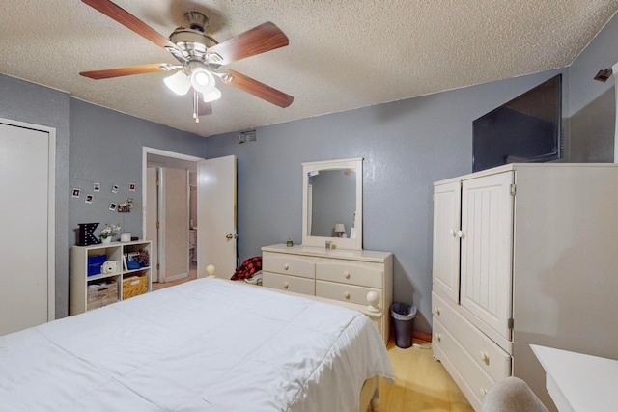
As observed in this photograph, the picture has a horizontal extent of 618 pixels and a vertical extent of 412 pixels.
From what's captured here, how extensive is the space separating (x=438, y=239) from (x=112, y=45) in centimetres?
280

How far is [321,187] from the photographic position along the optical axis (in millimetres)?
3082

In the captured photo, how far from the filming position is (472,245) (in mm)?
1661

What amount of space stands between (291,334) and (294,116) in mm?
2558

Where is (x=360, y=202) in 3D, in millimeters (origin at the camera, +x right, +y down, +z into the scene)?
(574, -43, 2846)

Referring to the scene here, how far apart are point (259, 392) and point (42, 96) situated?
3.13 metres

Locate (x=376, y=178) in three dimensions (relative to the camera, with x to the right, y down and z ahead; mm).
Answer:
(731, -294, 2787)

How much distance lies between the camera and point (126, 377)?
3.00 ft

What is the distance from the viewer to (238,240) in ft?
12.0

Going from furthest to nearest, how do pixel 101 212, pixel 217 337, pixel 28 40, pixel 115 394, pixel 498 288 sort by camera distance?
pixel 101 212
pixel 28 40
pixel 498 288
pixel 217 337
pixel 115 394

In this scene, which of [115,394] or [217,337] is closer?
[115,394]

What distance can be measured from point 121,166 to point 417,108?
336 centimetres

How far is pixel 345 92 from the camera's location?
2.46 meters

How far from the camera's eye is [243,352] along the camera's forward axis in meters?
1.08

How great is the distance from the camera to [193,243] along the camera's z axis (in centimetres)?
595

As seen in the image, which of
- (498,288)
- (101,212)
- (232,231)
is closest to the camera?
(498,288)

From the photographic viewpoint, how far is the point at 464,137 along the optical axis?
2.39 metres

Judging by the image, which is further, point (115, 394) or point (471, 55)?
point (471, 55)

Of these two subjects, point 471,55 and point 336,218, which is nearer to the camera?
point 471,55

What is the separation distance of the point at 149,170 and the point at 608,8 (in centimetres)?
524

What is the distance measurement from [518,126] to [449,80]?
2.53ft

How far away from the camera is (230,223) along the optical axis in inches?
139

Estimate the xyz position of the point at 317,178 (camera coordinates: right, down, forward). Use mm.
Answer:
(99, -328, 3104)
